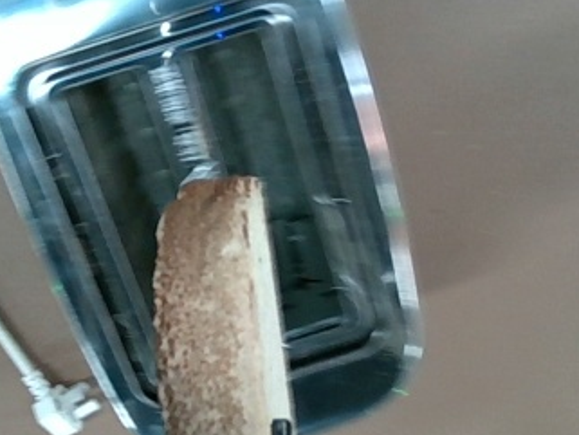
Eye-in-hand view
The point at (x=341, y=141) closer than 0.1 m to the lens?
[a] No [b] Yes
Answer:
[a]
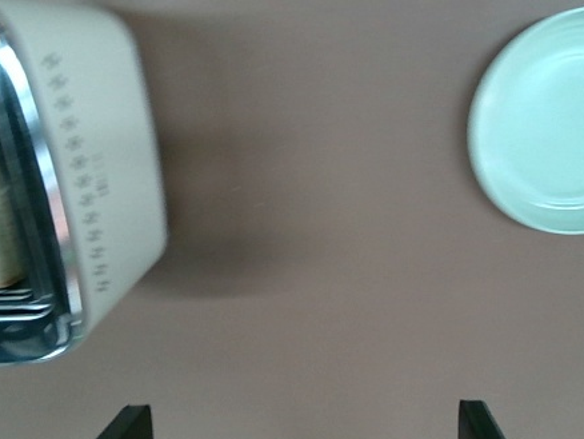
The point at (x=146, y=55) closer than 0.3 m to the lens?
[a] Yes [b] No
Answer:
[b]
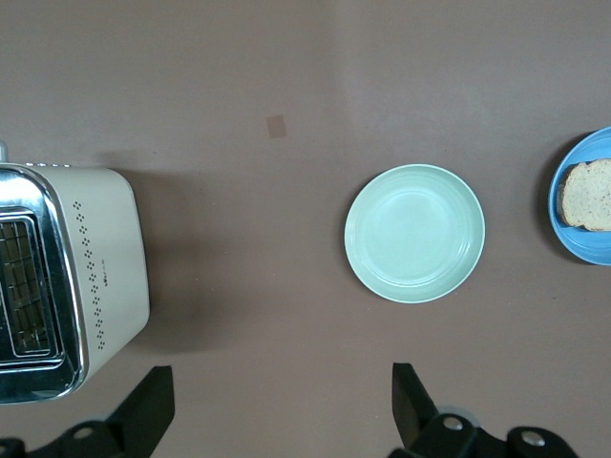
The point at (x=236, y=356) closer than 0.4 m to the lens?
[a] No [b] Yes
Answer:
[a]
